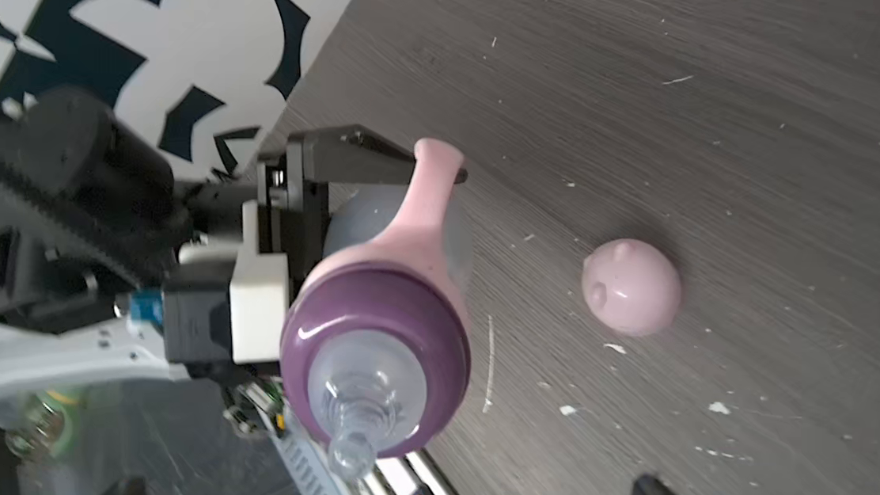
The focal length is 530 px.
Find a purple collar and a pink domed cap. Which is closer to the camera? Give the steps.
Purple collar: pixel (375, 318), depth ≈ 16.6 cm
Pink domed cap: pixel (631, 298), depth ≈ 37.9 cm
Comparison: 16.6 < 37.9
Closer: purple collar
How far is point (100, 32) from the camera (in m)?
0.621
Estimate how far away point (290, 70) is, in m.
0.797
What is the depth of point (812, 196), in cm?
37.1
